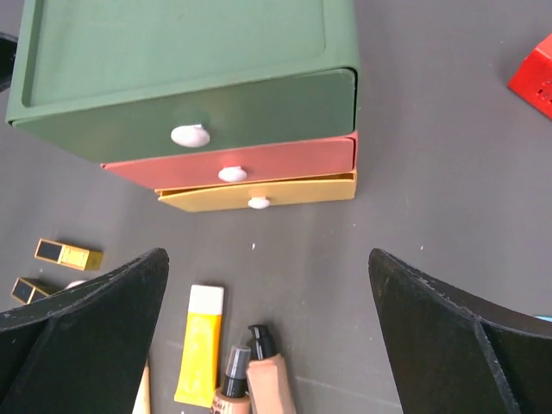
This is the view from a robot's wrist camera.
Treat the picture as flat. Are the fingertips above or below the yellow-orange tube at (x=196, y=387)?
The fingertips appear above the yellow-orange tube at (x=196, y=387) in the picture.
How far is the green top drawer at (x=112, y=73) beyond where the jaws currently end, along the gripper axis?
That'd be 87 mm.
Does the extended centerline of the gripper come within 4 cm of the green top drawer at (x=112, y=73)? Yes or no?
no
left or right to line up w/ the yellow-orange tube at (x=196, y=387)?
The yellow-orange tube at (x=196, y=387)? left.
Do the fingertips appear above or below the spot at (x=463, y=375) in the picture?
In the picture, the fingertips are above the spot at (x=463, y=375).
